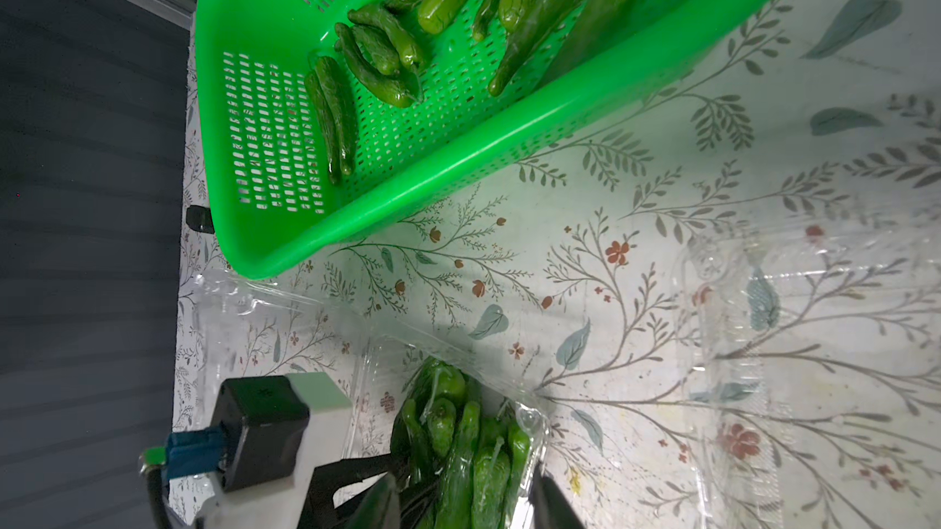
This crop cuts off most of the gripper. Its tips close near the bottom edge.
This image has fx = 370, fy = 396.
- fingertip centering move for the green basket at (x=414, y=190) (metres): left: 0.03; up: 0.05
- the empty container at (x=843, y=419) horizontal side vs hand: right
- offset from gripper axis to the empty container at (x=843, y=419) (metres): right: 0.17; down: 0.04
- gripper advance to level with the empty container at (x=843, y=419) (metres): 0.06
